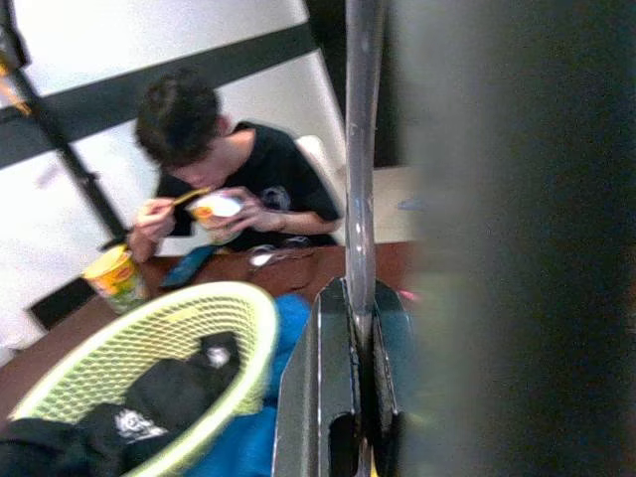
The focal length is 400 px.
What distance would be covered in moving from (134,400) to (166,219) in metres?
0.424

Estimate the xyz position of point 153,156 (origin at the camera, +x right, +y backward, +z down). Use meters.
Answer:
(-0.328, -0.791, -0.155)

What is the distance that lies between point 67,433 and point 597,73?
1.710ft

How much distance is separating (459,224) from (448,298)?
0.047 ft

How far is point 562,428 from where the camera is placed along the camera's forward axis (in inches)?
2.71

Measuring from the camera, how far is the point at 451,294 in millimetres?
77

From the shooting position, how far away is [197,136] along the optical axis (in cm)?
78.7

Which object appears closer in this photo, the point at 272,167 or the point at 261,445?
the point at 261,445

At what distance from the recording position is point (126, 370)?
52.2 centimetres

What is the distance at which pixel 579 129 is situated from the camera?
0.226 ft

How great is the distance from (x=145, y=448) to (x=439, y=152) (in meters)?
0.464

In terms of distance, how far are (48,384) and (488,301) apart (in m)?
0.560

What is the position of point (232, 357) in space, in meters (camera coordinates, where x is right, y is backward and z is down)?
(-0.115, -0.528, 0.161)

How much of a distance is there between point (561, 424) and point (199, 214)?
0.808 metres

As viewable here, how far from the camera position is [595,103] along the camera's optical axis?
0.225ft

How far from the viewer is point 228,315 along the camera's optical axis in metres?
0.534

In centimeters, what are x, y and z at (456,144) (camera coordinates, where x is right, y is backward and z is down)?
(2.7, -7.8, -1.8)

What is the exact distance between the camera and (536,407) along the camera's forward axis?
6.9 centimetres

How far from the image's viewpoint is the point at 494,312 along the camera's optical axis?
0.072 m

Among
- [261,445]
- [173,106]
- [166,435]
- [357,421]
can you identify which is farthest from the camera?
[173,106]

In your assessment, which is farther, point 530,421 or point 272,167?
point 272,167

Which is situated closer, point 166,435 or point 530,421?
point 530,421

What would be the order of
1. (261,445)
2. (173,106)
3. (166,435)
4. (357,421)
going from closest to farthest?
(357,421) → (261,445) → (166,435) → (173,106)
